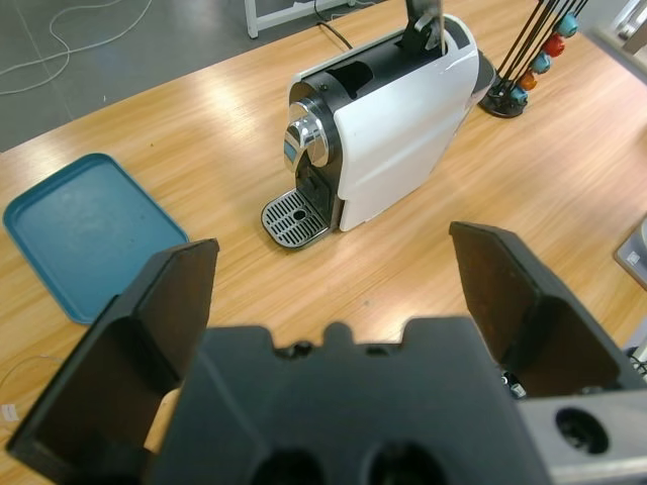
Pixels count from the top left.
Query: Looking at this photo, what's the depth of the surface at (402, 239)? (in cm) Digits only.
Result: 46.5
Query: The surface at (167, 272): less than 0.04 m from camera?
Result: Nope
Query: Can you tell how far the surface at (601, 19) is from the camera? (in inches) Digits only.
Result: 58.0
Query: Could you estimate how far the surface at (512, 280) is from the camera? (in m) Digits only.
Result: 0.080
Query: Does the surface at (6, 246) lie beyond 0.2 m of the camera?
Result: Yep
